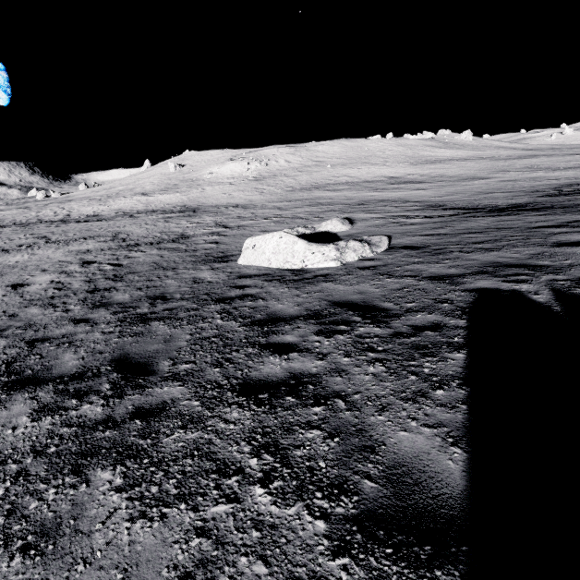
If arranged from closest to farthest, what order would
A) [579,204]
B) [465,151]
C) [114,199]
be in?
[579,204] → [114,199] → [465,151]

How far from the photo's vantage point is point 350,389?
3454mm

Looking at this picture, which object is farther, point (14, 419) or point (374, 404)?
point (14, 419)

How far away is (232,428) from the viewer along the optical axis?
3127 millimetres

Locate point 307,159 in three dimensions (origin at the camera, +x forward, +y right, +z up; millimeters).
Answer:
(58956, 3389, 26073)

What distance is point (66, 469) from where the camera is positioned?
9.53 feet

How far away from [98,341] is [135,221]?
2613 centimetres

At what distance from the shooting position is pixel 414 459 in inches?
96.5

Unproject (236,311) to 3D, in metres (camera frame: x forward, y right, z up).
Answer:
(6.57, -1.18, -0.48)

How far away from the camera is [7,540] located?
7.52 ft

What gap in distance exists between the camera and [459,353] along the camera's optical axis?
383cm

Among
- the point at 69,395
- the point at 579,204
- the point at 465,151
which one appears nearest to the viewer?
the point at 69,395

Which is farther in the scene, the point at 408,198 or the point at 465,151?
the point at 465,151

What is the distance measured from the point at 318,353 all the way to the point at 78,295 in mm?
9484

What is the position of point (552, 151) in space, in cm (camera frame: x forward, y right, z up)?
(6258, 5530, 2927)

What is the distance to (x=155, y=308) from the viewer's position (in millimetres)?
7677

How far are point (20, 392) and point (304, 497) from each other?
15.5 ft

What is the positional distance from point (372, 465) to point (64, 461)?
307 cm

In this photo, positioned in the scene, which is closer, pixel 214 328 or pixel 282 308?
pixel 214 328

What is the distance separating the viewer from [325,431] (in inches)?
114

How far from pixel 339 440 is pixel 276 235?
8.53m

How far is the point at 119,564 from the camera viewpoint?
2.01 metres

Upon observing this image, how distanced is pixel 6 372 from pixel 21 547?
167 inches
